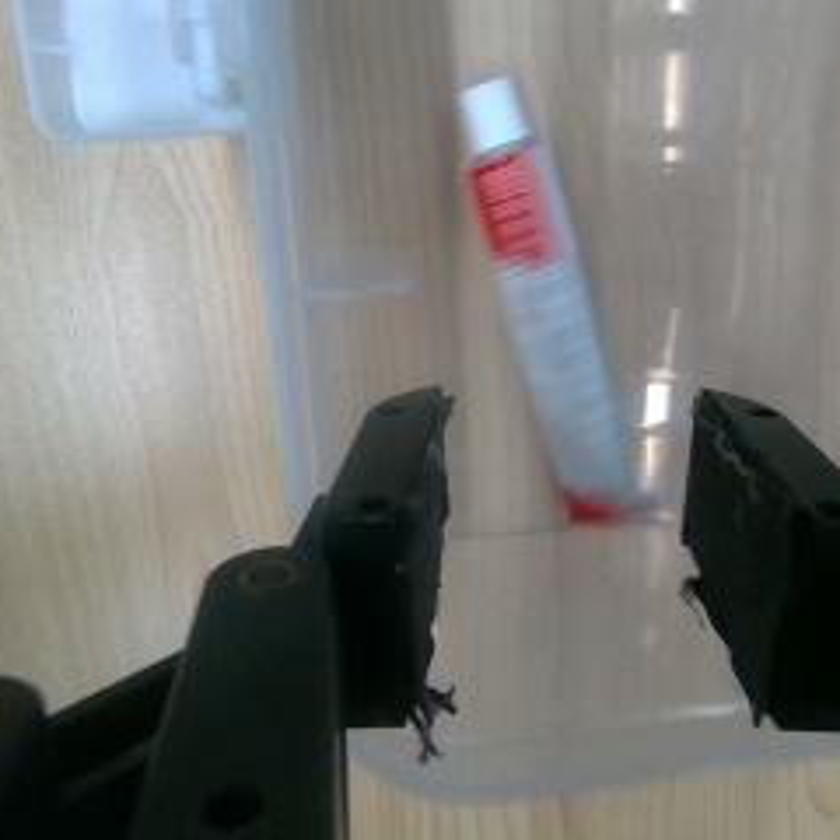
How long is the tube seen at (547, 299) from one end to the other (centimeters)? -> About 13.3cm.
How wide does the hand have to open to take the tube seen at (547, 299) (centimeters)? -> About 2.4cm.
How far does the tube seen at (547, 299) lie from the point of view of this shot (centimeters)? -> About 21.0cm.
